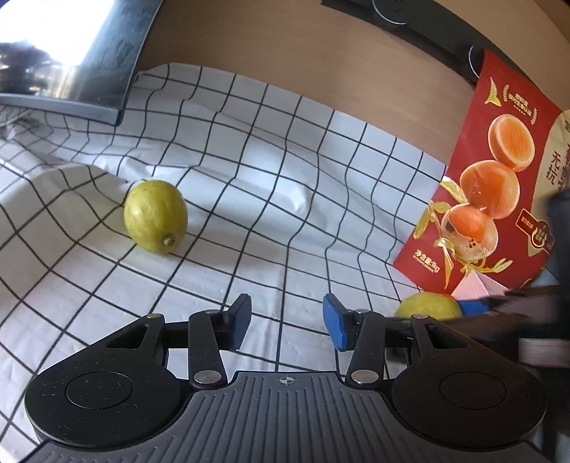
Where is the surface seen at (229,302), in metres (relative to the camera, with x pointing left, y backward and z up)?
(0.044, -0.202, -0.053)

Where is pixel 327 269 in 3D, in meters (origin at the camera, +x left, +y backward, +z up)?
(-0.047, -0.294, -0.038)

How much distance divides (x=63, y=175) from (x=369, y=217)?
36.1cm

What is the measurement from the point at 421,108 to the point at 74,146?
0.496m

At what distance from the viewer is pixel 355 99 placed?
314mm

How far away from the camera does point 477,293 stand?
247mm

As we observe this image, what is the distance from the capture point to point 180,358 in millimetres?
142

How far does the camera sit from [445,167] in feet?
1.113

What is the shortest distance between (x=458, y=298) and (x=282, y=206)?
0.815 feet

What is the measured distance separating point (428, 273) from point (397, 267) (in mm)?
45

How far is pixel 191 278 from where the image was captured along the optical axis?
0.208 meters

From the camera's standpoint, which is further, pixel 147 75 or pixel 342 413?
pixel 147 75

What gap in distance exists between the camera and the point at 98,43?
0.166 metres

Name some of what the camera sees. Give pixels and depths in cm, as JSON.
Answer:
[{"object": "glossy red printed box lid", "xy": [499, 185], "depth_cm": 24.8}, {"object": "creased white black-grid tablecloth", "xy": [249, 199], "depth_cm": 28.1}]

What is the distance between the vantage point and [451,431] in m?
0.036

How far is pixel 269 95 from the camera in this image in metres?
0.319

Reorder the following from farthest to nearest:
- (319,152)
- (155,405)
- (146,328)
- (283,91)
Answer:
1. (319,152)
2. (283,91)
3. (146,328)
4. (155,405)

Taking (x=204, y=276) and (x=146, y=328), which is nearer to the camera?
(x=146, y=328)
